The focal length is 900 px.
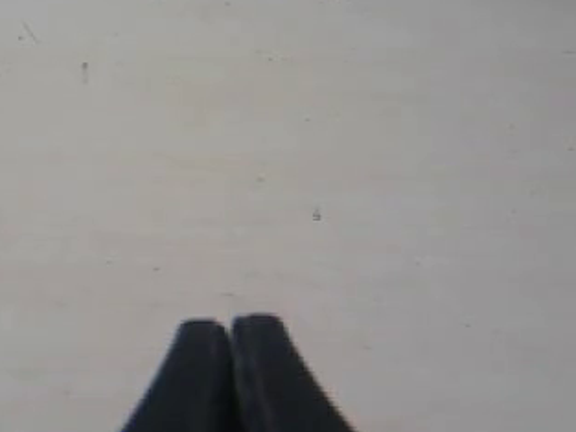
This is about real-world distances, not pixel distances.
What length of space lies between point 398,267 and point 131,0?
0.30m

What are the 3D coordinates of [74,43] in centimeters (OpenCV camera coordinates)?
(-13.3, -10.8, 55.3)

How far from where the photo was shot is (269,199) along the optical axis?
0.44 meters

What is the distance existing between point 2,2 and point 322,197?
29.0 cm

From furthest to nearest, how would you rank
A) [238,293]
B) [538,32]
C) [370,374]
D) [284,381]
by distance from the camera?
[538,32] → [238,293] → [370,374] → [284,381]

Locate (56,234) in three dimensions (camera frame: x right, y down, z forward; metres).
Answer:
(-0.106, 0.009, 0.409)

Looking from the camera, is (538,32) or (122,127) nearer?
(122,127)

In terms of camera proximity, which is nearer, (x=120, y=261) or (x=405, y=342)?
(x=405, y=342)

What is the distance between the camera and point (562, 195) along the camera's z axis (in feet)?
1.49

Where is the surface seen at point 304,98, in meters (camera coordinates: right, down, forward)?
(0.010, -0.067, 0.513)

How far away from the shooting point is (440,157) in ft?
1.56

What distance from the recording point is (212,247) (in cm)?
40.9

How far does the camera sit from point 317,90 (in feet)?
1.71

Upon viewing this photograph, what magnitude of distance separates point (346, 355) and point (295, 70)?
22.4cm

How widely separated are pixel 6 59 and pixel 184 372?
473mm

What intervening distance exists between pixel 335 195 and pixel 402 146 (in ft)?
0.19

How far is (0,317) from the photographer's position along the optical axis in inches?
14.45

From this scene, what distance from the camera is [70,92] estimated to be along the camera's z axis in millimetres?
506

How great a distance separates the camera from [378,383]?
35.4 centimetres

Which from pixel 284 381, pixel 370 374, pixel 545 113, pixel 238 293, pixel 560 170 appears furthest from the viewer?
pixel 545 113

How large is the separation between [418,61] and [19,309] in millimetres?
296

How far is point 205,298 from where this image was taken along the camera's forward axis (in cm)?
38.3

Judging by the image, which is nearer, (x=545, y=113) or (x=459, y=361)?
(x=459, y=361)
